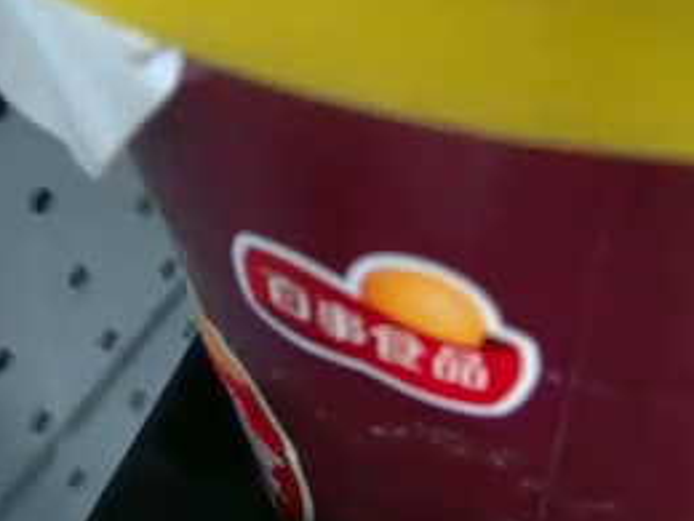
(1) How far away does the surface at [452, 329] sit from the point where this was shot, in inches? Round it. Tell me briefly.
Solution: In camera coordinates, the surface at [452, 329] has a depth of 2 in.
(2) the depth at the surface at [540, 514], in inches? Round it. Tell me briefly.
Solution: The distance between the lens and the surface at [540, 514] is 2 in.
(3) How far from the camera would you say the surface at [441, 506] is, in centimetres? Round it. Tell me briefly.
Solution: The surface at [441, 506] has a depth from the camera of 6 cm.
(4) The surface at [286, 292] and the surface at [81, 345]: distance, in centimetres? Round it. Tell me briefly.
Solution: The Euclidean distance from the surface at [286, 292] to the surface at [81, 345] measures 18 cm.
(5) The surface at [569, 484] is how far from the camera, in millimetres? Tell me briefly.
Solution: From where the picture was taken, the surface at [569, 484] is about 55 mm away.
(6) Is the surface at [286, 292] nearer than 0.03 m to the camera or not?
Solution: no
